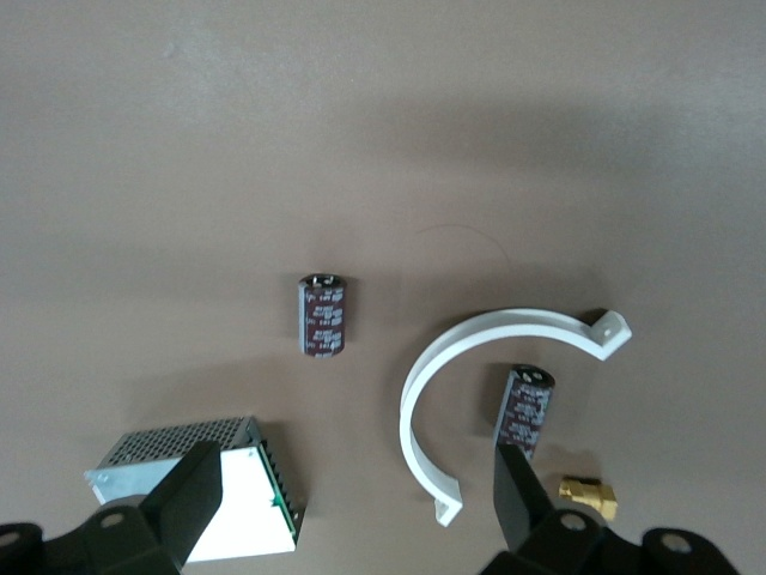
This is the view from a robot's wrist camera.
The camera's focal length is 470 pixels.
How much reach is still needed along the approach axis to get level with the grey metal plate at column 254, row 509? Roughly is fine. 156mm.
Is it a move to the right to line the TCP up with the grey metal plate at column 254, row 509? No.
wrist cam: the grey metal plate at column 254, row 509 above or below the jaws' center line, how far
Roughly is fine. 107mm down.
